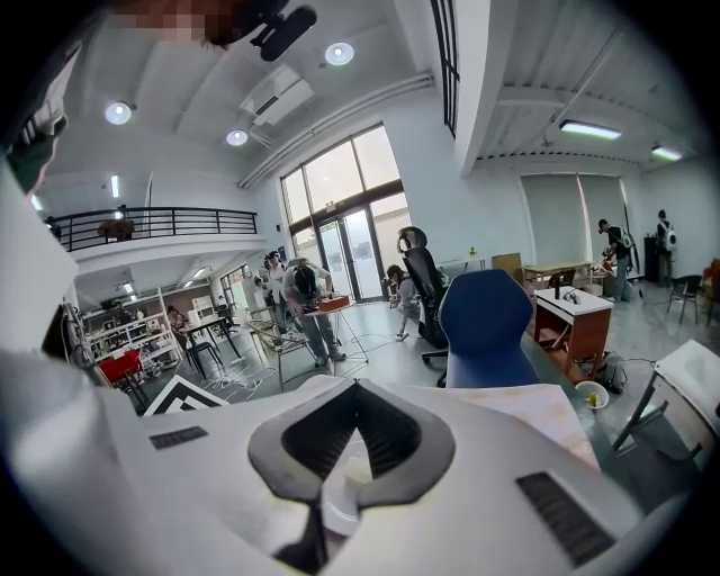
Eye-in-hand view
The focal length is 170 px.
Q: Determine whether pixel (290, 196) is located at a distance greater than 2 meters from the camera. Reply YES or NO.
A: YES
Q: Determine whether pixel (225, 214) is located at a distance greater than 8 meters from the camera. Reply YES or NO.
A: NO
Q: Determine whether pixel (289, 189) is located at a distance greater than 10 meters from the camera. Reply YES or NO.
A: NO
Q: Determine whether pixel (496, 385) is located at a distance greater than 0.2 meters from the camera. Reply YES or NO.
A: YES
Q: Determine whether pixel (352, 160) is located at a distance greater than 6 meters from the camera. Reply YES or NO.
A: NO
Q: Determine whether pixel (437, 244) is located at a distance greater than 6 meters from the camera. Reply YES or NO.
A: NO
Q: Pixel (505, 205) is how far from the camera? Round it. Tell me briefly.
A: The camera depth at pixel (505, 205) is 2.4 meters.
